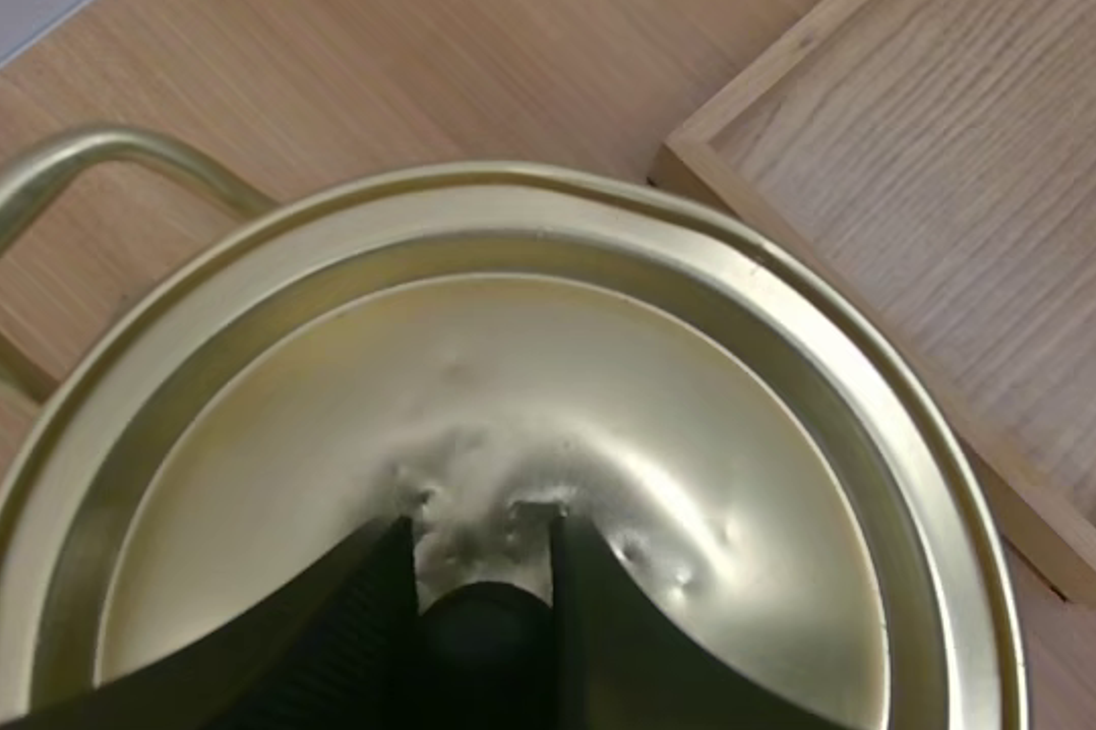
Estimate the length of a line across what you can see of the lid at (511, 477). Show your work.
True size ≈ 16.0 cm
Edge pixels: (35, 427), (991, 529)
Size in the image = √((991 - 35)² + (529 - 427)²) = 961 px
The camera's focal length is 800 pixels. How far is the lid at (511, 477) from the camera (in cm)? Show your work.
Depth = focal length × true size / size in the image = 800 × 16.0 / 961 = 13.3 cm
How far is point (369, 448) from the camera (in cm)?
13.8
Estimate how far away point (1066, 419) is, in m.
0.206
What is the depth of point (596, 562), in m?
0.107
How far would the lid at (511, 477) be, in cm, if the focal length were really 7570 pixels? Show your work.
Depth = focal length × true size / size in the image = 7570 × 16.0 / 961 = 126.0 cm
